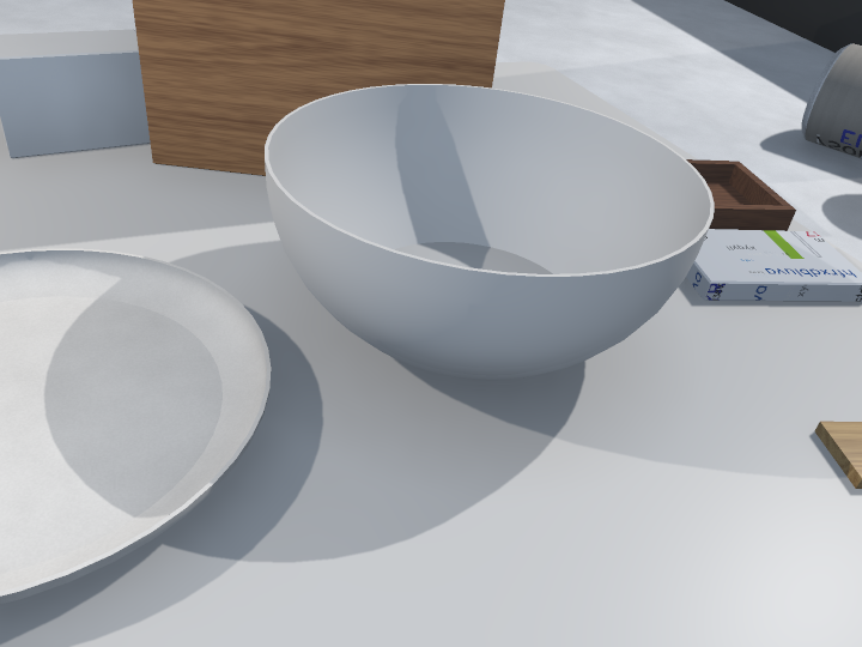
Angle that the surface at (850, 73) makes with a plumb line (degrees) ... 40
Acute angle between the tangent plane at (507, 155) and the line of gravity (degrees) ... 20
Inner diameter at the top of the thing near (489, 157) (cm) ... 15.4
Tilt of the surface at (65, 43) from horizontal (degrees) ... 0
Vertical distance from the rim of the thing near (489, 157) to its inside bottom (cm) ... 6.2
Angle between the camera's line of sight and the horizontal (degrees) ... 36
